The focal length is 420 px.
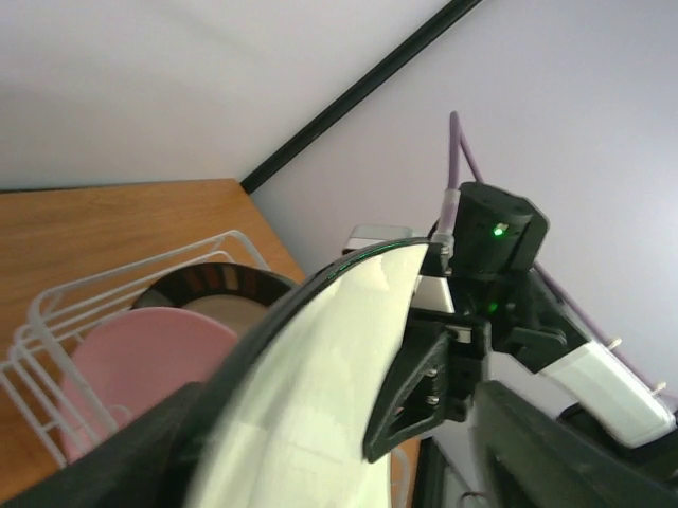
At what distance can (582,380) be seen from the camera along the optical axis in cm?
36.3

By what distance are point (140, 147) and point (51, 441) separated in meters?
0.373

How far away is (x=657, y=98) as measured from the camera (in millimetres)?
712

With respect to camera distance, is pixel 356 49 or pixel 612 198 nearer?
pixel 356 49

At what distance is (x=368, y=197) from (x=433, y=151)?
6.54 inches

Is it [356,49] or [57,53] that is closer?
[57,53]

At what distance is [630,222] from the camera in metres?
0.760

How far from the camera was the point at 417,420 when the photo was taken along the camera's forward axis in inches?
9.73

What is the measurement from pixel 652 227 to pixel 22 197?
3.195ft

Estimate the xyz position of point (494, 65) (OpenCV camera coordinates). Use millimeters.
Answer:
(302, -362, 782)

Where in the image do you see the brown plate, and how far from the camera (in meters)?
(212, 292), 0.380 meters

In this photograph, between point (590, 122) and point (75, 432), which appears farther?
point (590, 122)

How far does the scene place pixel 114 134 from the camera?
0.499 metres

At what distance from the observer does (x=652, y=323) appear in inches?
30.68

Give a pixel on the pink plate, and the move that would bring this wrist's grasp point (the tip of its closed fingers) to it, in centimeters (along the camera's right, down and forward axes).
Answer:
[138,360], offset (-16.0, 5.0, 23.7)

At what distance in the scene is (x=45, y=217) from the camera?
470mm

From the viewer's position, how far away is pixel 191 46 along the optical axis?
1.459 ft

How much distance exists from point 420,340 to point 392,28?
0.646 meters

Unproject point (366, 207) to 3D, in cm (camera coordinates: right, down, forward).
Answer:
(6.7, -10.3, 91.0)
